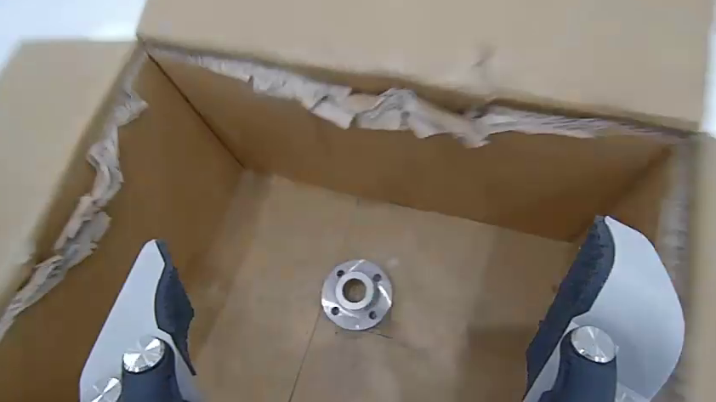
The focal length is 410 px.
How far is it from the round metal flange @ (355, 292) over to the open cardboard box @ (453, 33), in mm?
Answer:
203 millimeters
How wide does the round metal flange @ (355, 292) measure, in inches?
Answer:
2.2 inches
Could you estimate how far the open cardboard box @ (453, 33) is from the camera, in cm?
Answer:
20.4 centimeters
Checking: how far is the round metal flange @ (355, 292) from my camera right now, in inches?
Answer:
12.7 inches
